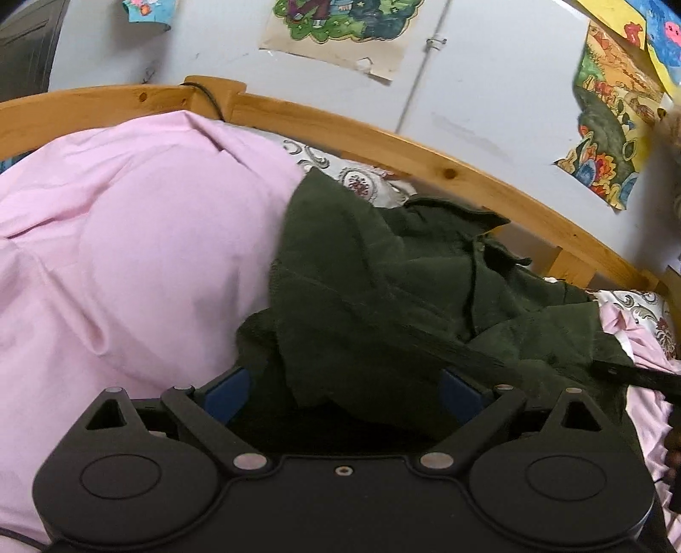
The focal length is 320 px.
[request] Any pink cotton duvet in view?
[reply] Yes
[request] Quick one: depth of pixel (179, 158), in mm? No need to be exact.
[reply] 235 mm
